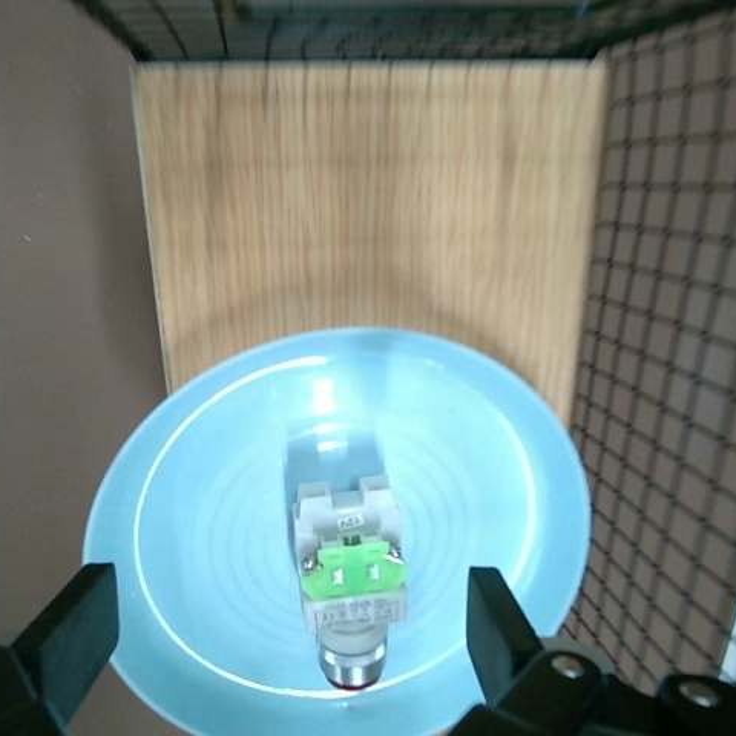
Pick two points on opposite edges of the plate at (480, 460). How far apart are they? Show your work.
Actual size ~ 18.0 cm
Opposite edges: (88, 532), (588, 532)
Apparent size = 588 - 88 = 500 px
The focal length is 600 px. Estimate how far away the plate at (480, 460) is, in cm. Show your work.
Distance from the camera = focal length * actual size / apparent size = 600 * 18.0 / 500 = 21.6 cm
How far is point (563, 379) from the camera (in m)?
0.225
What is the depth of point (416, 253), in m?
0.200
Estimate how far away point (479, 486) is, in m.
0.224
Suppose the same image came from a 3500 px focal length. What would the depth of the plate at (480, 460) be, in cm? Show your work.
Distance from the camera = focal length * actual size / apparent size = 3500 * 18.0 / 500 = 126.0 cm
